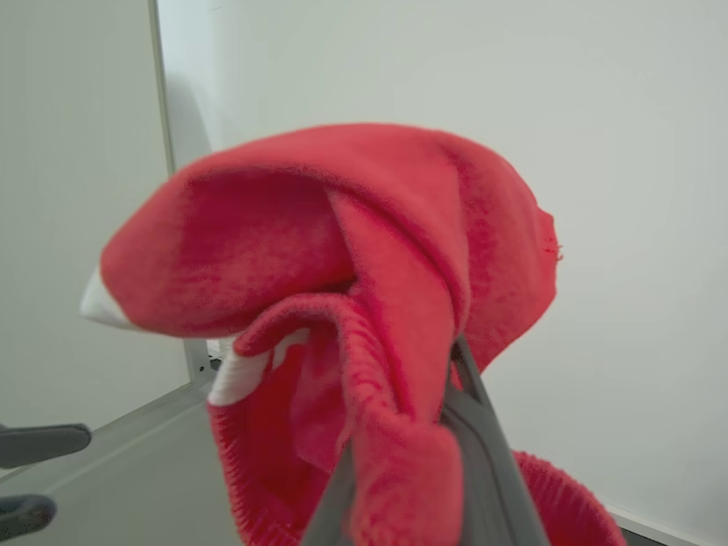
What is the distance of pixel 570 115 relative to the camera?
1.766ft

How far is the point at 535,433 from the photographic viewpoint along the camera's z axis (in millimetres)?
670

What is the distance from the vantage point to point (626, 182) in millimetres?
507

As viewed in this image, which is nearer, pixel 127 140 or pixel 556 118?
pixel 556 118

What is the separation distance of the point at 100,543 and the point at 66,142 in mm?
671

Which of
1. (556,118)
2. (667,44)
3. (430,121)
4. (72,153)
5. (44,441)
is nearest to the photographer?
(44,441)

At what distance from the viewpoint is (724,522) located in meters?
0.499

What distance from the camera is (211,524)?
0.751 m

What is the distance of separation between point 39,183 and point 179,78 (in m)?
0.429

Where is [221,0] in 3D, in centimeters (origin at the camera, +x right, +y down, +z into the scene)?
(-27.4, -53.0, 91.2)

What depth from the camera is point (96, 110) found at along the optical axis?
822mm

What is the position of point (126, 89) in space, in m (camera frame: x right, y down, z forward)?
(-0.422, -0.327, 0.854)

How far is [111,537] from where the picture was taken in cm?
74.2

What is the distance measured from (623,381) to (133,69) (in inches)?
39.02

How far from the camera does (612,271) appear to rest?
21.24 inches

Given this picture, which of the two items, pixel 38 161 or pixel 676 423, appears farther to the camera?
pixel 38 161

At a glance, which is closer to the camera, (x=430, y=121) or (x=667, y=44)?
(x=667, y=44)

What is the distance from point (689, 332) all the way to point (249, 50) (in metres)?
0.908

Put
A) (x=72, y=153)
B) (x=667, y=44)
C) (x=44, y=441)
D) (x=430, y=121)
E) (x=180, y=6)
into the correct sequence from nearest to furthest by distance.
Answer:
(x=44, y=441) < (x=667, y=44) < (x=430, y=121) < (x=72, y=153) < (x=180, y=6)

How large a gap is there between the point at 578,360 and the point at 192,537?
2.296 ft

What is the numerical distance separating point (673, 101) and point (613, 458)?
0.511 meters

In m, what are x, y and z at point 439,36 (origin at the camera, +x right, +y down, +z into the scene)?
(0.110, -0.344, 0.635)

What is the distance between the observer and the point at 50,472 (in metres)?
0.782
